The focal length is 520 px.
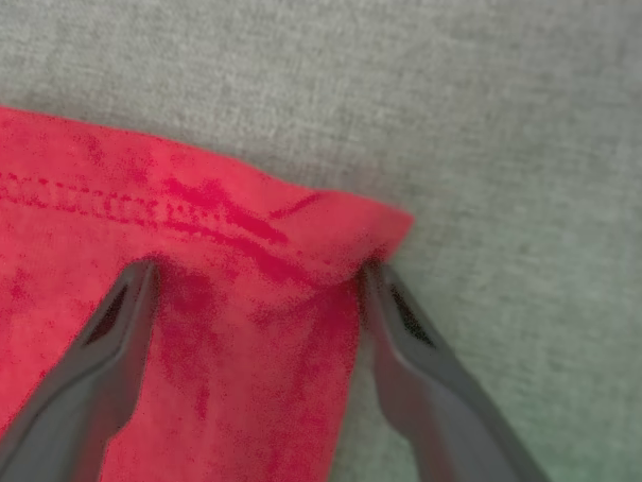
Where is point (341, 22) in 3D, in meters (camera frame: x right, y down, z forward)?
(0.004, -0.046, 0.112)

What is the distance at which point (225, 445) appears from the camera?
101 mm

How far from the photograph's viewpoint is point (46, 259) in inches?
4.20

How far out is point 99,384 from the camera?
7.3cm

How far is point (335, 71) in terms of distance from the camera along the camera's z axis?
0.111m

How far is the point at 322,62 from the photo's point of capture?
11.1 cm

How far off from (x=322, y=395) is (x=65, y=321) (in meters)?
0.057

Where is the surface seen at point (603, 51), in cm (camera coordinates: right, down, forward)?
(5.5, -3.7, 11.0)

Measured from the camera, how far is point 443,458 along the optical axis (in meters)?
0.073

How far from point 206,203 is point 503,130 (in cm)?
6.1

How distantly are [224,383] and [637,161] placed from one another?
0.091m

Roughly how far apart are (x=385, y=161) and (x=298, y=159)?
0.018 meters

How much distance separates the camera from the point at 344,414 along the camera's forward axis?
10.6cm

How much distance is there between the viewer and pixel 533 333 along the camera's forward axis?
0.105 m

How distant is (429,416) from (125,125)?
0.084m

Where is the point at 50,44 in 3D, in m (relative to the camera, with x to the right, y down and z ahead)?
(-0.062, -0.046, 0.113)

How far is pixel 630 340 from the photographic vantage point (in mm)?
105
